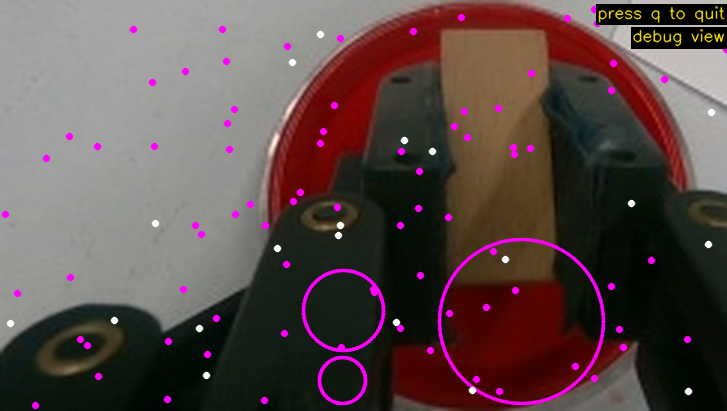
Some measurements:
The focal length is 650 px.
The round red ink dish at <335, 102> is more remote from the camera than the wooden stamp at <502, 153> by 28 mm.
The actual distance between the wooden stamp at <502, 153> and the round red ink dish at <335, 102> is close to 41 mm.
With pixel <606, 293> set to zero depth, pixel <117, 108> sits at 65 mm.
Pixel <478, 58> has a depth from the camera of 99 mm.
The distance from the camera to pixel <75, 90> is 150 mm.
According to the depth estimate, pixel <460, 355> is 113 mm from the camera.
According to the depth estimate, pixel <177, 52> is 149 mm from the camera.
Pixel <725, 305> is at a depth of 59 mm.
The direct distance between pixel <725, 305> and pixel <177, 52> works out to 125 mm.
